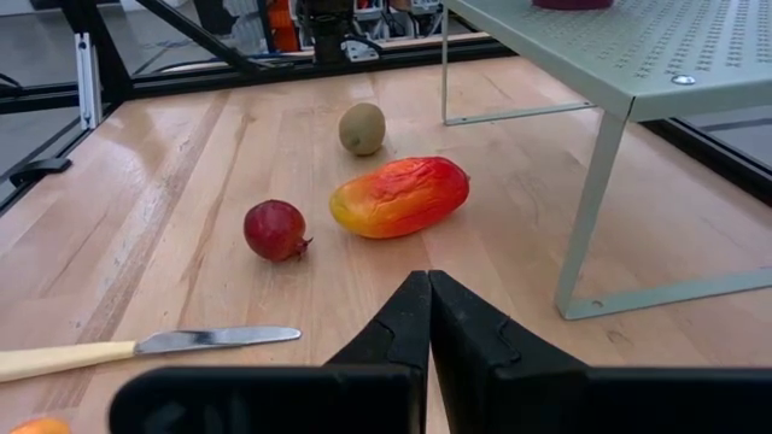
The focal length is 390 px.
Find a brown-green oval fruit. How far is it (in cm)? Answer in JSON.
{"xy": [363, 121], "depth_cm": 43.3}
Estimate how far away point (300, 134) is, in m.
0.519
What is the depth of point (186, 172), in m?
0.457
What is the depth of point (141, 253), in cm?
34.6
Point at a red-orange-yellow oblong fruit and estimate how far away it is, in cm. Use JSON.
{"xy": [398, 199], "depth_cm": 31.4}
